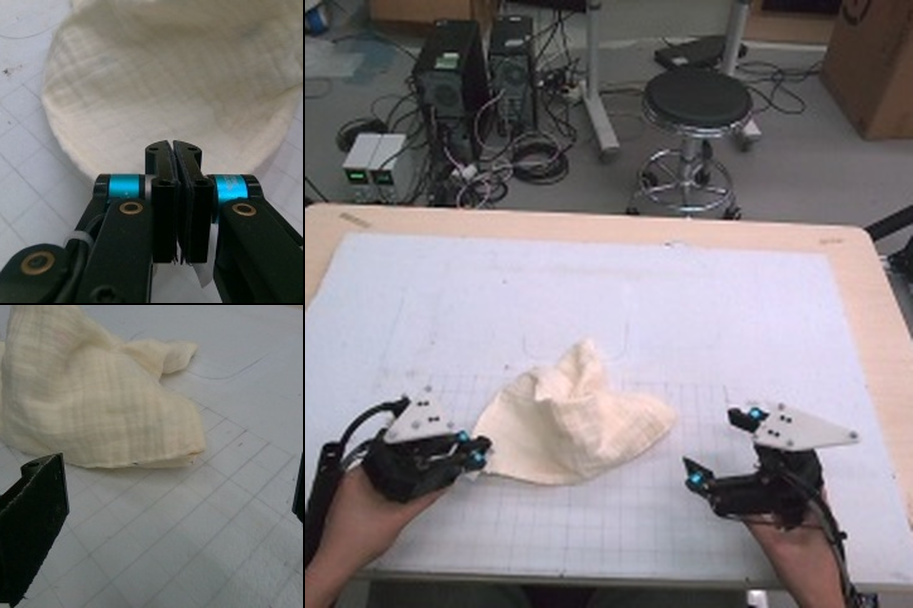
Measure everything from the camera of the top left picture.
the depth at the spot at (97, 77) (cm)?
17.6 cm.
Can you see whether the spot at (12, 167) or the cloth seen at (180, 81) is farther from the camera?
The cloth seen at (180, 81).
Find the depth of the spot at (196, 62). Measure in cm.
18.4 cm.
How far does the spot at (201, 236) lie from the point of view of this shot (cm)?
7.9 cm.
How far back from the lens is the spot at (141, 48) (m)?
0.182 m.
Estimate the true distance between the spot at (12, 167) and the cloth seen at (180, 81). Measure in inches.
4.5 in.
